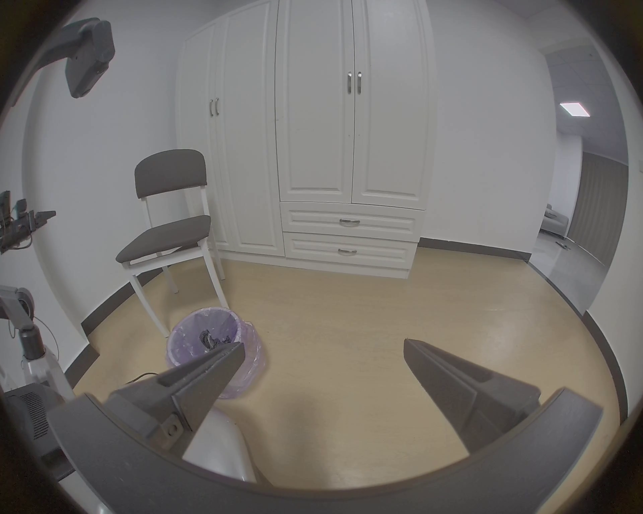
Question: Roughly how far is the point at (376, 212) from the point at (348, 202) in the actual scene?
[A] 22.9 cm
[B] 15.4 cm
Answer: [B] 15.4 cm

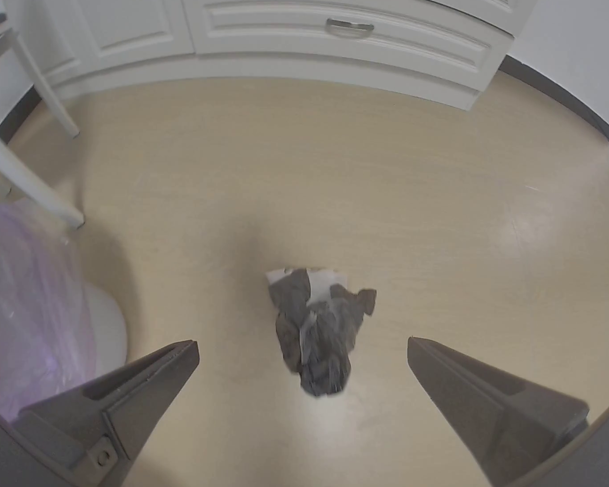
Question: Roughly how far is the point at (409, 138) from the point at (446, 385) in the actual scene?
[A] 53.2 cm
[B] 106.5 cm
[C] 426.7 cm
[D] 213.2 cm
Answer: [A] 53.2 cm

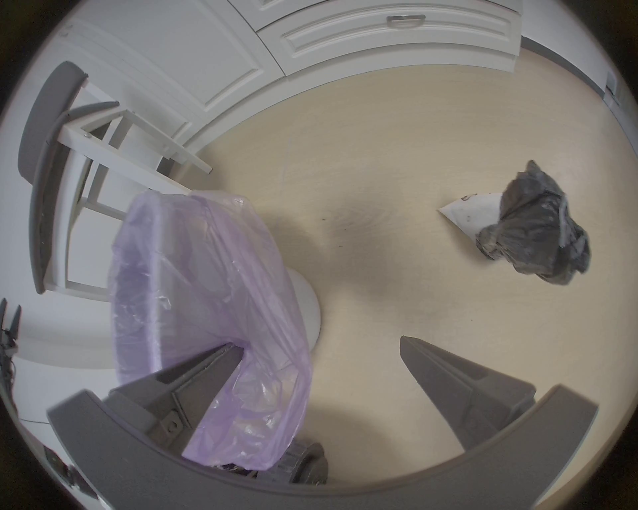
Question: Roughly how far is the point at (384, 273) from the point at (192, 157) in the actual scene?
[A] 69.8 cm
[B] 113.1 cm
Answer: [A] 69.8 cm

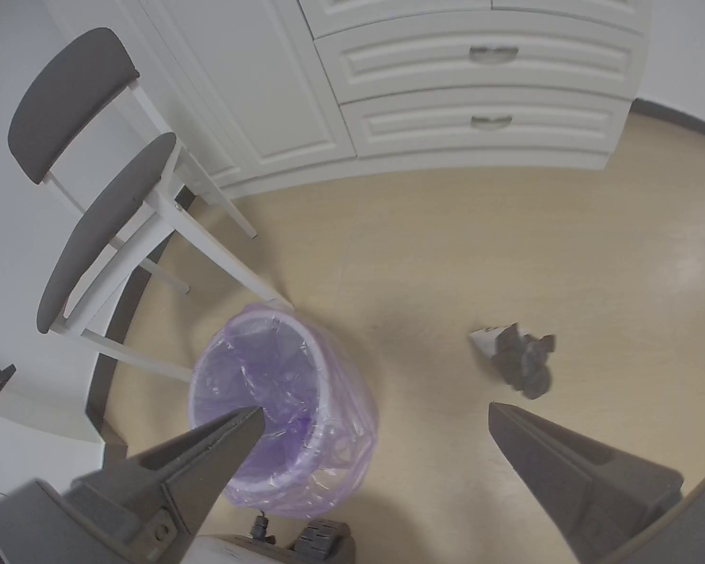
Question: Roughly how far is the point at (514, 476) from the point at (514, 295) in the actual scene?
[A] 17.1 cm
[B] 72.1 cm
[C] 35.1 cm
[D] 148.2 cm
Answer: [C] 35.1 cm

